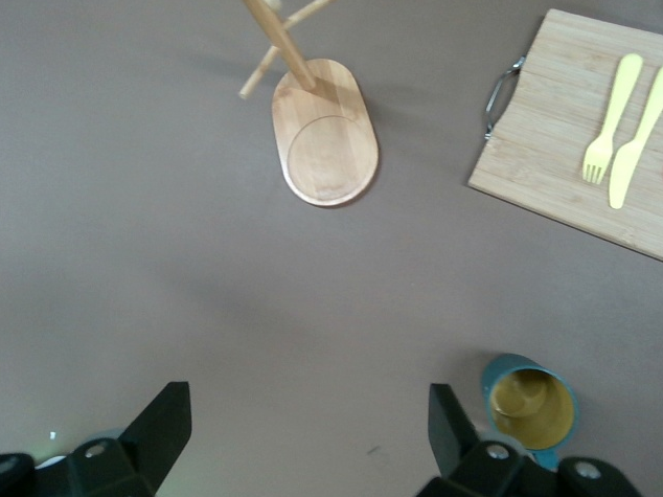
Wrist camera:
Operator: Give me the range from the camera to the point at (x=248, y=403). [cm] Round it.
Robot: 57
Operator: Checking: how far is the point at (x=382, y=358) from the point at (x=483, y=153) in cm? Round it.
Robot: 29
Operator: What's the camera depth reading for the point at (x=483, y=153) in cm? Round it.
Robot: 50
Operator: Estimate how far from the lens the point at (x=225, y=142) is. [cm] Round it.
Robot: 62
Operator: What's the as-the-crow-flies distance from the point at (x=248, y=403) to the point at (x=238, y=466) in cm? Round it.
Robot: 9
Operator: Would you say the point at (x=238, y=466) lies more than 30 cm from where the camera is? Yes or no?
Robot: Yes.
